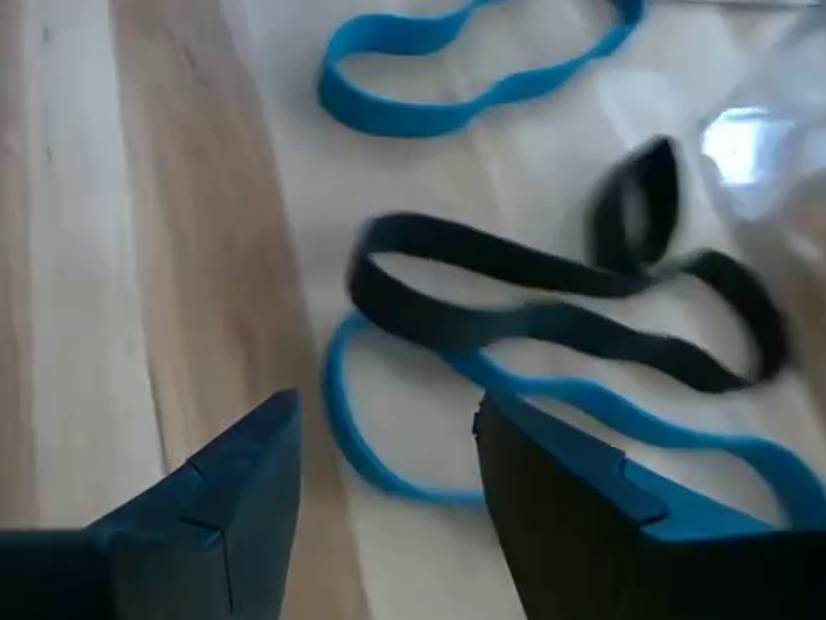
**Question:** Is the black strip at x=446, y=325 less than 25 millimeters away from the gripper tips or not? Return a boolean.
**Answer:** false

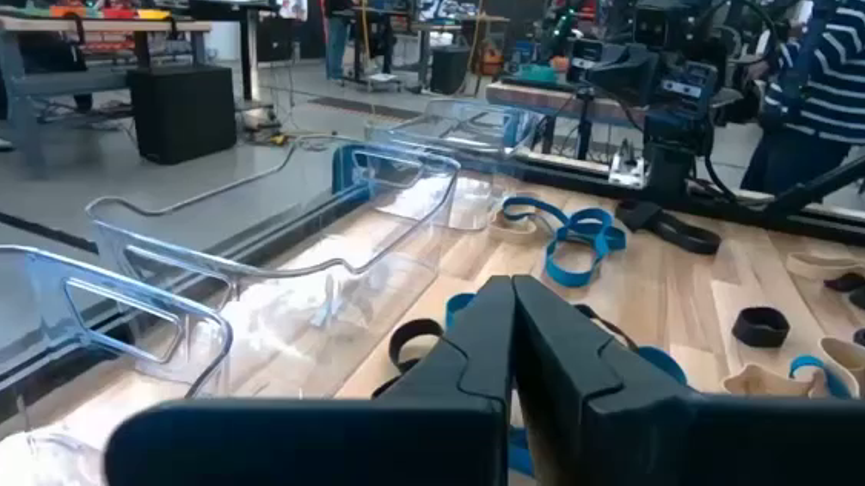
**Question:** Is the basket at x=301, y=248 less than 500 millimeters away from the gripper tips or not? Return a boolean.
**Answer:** true

